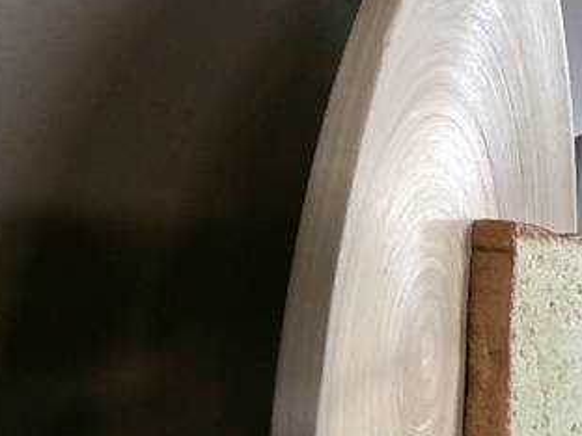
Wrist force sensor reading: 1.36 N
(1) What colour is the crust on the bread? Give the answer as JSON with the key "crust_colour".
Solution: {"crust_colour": "brown"}
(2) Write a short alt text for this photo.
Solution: Bread by a shiny round disc
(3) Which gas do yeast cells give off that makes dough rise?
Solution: Carbon dioxide
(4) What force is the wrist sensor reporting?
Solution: The wrist sensor is reporting a force of 1.36 N.
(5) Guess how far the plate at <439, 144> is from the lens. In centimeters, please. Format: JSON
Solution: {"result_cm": 23.0}
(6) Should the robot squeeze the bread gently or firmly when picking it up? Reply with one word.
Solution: Gently
